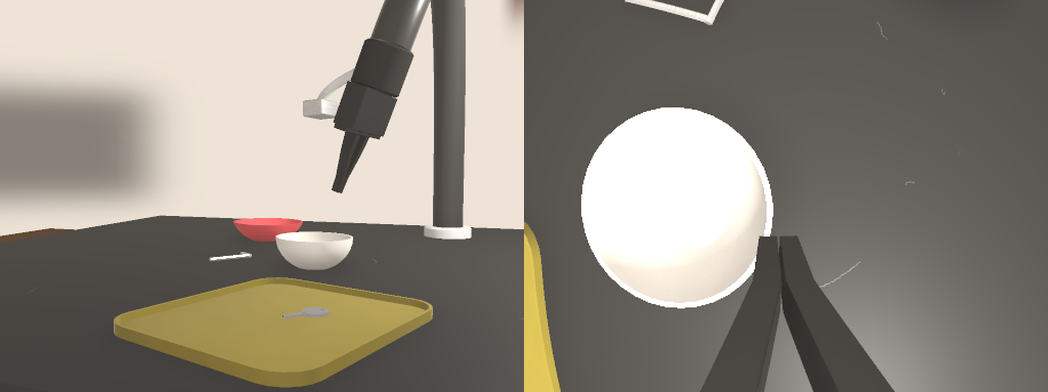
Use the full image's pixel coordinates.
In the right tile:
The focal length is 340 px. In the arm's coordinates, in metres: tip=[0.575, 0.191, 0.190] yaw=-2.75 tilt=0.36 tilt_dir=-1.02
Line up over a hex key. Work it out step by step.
Hex key: pixel (682, 10)
Spot straight below the gripper: (776, 212)
Gap right in the picture ≈ -0.063 m
Gap up in the picture ≈ 0.135 m
Picture right, in the arm's axes = (cos(yaw), sin(yaw)) = (cos(-2.75), sin(-2.75)) = (-0.924, -0.382)
Picture up, in the arm's axes = (-sin(yaw), cos(yaw)) = (0.382, -0.924)
Move = gap right * picture right + gap up * picture up = -0.063 * (-0.924, -0.382) + 0.135 * (0.382, -0.924) = (0.110, -0.101) m
Target = tip + move = (0.575, 0.191) + (0.110, -0.101) = (0.685, 0.090) m
Length of the move = sqrt(0.110^2 + (-0.101)^2) = 0.149 m
Lined up before moving (within 0.02 m)? 0.149 >= 0.02, so no
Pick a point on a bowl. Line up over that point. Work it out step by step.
Bowl: pixel (676, 207)
Spot straight below the gripper: (776, 212)
Gap right in the picture ≈ -0.063 m
Gap up in the picture ≈ 0.003 m
Picture right, in the arm's axes = (cos(yaw), sin(yaw)) = (cos(-2.75), sin(-2.75)) = (-0.924, -0.382)
Picture up, in the arm's axes = (-sin(yaw), cos(yaw)) = (0.382, -0.924)
Move = gap right * picture right + gap up * picture up = -0.063 * (-0.924, -0.382) + 0.003 * (0.382, -0.924) = (0.059, 0.021) m
Target = tip + move = (0.575, 0.191) + (0.059, 0.021) = (0.634, 0.212) m
Length of the move = sqrt(0.059^2 + 0.021^2) = 0.063 m
Lined up before moving (within 0.02 m)? 0.063 >= 0.02, so no
